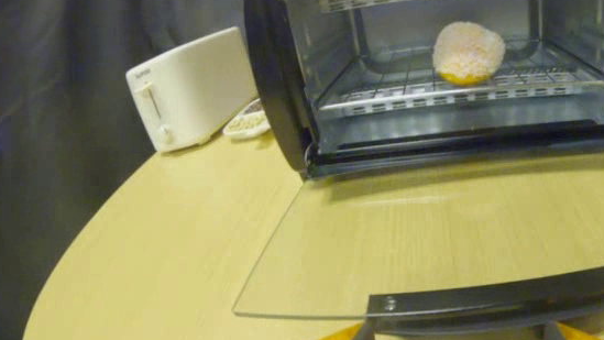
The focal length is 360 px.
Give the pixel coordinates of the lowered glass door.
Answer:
(481, 232)

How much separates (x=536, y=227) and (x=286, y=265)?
17.9 cm

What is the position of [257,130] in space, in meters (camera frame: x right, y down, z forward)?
(-0.059, -0.057, 0.463)

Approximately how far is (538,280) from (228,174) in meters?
0.348

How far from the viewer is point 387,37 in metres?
0.443

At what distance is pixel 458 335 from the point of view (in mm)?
137

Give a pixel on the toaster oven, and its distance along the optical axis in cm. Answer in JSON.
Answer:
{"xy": [471, 56], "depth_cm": 23.1}

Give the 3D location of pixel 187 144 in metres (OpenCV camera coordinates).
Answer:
(-0.183, -0.045, 0.540)

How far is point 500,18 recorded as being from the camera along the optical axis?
16.02 inches

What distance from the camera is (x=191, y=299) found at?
252 millimetres

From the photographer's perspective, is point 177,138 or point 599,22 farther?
point 177,138

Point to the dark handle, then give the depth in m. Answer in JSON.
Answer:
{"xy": [516, 295], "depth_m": 0.128}

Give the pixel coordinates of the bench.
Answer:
(129, 264)

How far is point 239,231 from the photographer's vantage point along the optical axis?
307 mm

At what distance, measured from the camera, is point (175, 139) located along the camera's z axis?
1.770ft

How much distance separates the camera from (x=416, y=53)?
44.7 centimetres

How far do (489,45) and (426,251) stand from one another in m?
0.181

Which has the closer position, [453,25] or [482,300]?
[482,300]

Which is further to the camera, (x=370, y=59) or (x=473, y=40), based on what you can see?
(x=370, y=59)

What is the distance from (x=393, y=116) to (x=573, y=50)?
210 millimetres

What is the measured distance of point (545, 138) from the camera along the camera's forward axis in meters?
0.237
